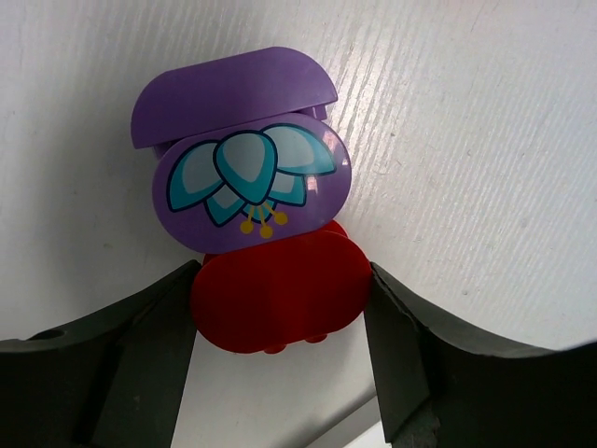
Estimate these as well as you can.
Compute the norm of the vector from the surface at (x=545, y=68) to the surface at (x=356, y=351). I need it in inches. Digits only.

5.7

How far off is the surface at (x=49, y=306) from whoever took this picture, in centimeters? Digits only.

15.0

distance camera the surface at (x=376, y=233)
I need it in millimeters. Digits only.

157

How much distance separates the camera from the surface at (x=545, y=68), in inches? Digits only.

5.7

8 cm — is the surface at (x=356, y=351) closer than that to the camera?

No

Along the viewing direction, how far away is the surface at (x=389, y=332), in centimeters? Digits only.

10.5

